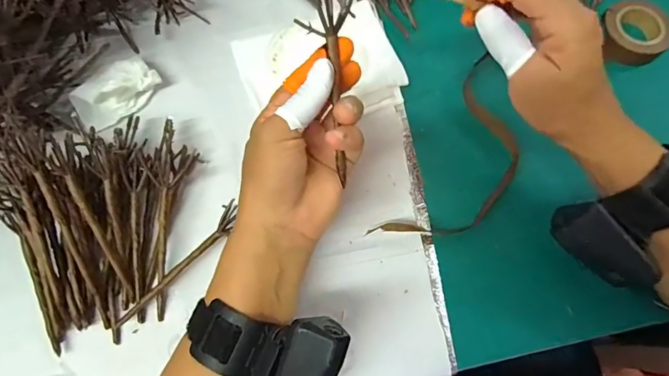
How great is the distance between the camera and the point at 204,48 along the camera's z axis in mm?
382

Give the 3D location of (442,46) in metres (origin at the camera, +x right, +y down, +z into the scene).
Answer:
(0.102, -0.133, 0.390)

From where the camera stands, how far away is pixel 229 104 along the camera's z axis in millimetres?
362

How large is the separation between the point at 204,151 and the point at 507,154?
0.258 metres

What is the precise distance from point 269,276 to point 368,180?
0.132m

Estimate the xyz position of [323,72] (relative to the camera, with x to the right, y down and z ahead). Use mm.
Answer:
(-7, -69, 248)

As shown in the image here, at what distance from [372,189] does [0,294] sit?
31.0 centimetres

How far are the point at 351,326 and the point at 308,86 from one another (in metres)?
0.178

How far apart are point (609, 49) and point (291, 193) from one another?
34.6cm

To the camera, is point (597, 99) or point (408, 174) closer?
point (597, 99)

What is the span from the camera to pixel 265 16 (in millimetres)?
394

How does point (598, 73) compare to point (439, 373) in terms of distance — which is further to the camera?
point (439, 373)

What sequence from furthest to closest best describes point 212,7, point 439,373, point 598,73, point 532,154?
point 212,7 → point 532,154 → point 439,373 → point 598,73

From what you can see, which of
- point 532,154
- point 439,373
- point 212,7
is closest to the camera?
point 439,373

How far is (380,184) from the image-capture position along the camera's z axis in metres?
0.344

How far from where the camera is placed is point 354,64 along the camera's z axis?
26.7cm

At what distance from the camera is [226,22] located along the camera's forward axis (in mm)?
393

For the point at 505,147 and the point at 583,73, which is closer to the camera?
the point at 583,73

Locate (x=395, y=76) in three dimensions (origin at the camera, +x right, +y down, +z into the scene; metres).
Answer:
(0.054, -0.099, 0.367)

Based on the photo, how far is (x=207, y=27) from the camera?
1.284 ft

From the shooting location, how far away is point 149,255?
31.5 centimetres

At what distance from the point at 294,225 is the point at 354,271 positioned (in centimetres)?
9.1

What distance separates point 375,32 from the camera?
1.276ft
